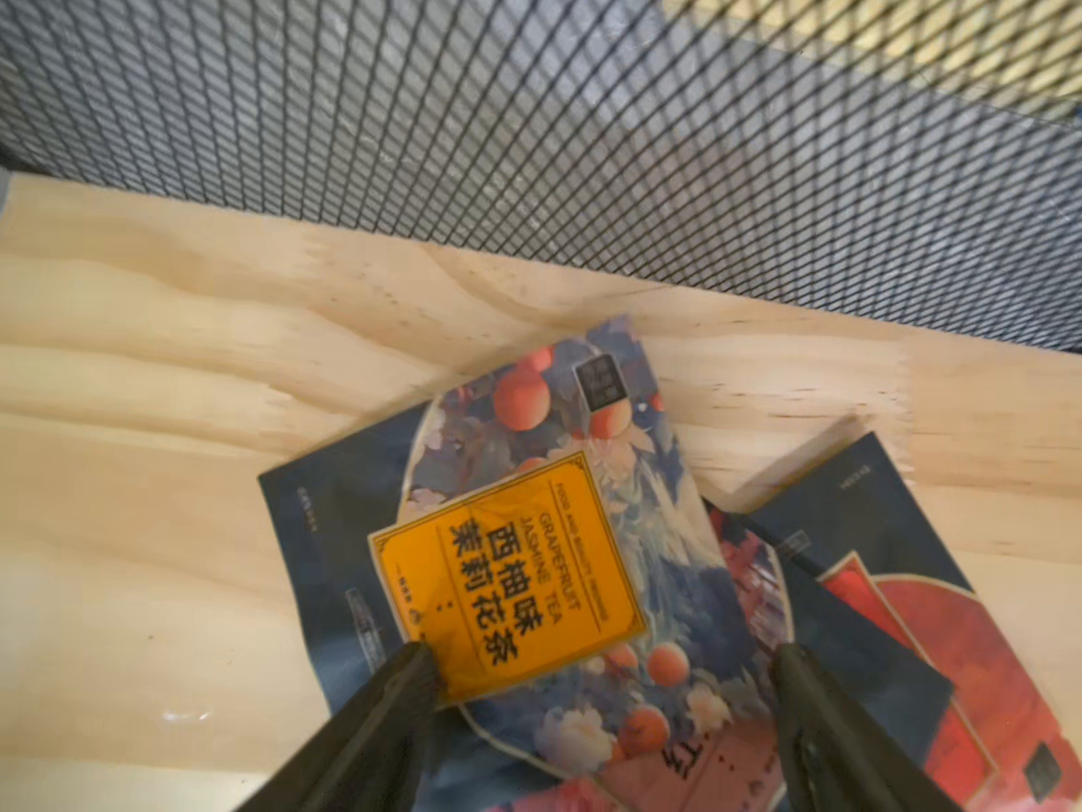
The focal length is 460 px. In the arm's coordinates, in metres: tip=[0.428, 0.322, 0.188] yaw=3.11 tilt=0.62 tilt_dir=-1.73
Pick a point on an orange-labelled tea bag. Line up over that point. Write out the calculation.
Orange-labelled tea bag: at (508, 562)
Spot straight below the gripper: (598, 668)
Gap right in the image ~ -0.020 m
Gap up in the image ~ 0.019 m
Image right, in the arm's axes = (cos(yaw), sin(yaw)) = (cos(3.11), sin(3.11)) = (-1.000, 0.032)
Image up, in the arm's axes = (-sin(yaw), cos(yaw)) = (-0.032, -1.000)
Move = gap right * image right + gap up * image up = -0.020 * (-1.000, 0.032) + 0.019 * (-0.032, -1.000) = (0.019, -0.020) m
New position = tip + move = (0.428, 0.322) + (0.019, -0.020) = (0.447, 0.302) m
Distance to move = sqrt(0.019**2 + (-0.020)**2) = 0.028 m
Lined up to begin with (within 0.02 m)? 0.028 >= 0.02, so no
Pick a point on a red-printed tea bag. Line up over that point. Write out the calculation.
Red-printed tea bag: at (917, 632)
Spot straight below the gripper: (598, 668)
Gap right in the image ~ 0.075 m
Gap up in the image ~ 0.004 m
Image right, in the arm's axes = (cos(yaw), sin(yaw)) = (cos(3.11), sin(3.11)) = (-1.000, 0.032)
Image up, in the arm's axes = (-sin(yaw), cos(yaw)) = (-0.032, -1.000)
Move = gap right * image right + gap up * image up = 0.075 * (-1.000, 0.032) + 0.004 * (-0.032, -1.000) = (-0.075, -0.002) m
New position = tip + move = (0.428, 0.322) + (-0.075, -0.002) = (0.353, 0.320) m
Distance to move = sqrt((-0.075)**2 + (-0.002)**2) = 0.075 m
Lined up to begin with (within 0.02 m)? 0.075 >= 0.02, so no
